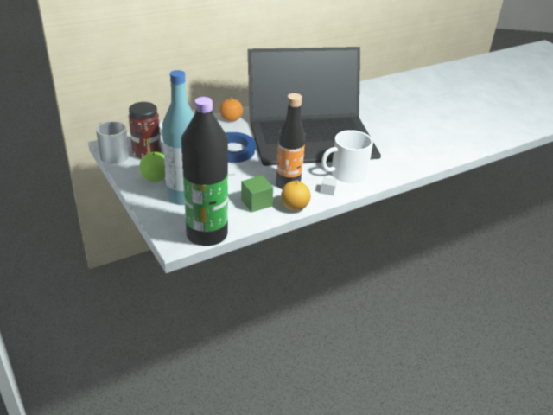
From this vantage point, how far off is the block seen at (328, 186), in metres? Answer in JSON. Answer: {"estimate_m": 1.40}
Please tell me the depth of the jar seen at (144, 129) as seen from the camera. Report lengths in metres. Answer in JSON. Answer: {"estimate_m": 1.44}
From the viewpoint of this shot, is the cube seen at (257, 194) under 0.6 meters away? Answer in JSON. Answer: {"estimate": false}
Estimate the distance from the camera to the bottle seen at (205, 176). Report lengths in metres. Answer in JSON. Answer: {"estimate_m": 1.15}
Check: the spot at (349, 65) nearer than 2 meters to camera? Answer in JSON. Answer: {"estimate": true}
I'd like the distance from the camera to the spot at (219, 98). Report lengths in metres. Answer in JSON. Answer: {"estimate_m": 1.99}
